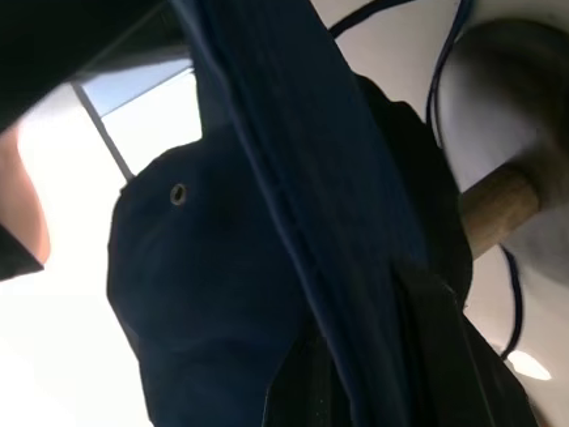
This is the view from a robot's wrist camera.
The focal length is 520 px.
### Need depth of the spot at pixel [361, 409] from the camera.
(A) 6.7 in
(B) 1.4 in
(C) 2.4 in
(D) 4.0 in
C

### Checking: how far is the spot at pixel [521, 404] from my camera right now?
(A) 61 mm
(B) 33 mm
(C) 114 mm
A

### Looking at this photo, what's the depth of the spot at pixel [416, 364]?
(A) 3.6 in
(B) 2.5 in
B

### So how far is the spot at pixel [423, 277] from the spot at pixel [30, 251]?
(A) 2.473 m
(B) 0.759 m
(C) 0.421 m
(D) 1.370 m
B

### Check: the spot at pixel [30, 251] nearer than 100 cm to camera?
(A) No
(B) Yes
B

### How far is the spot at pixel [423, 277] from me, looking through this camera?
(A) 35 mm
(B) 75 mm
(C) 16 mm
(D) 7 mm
B

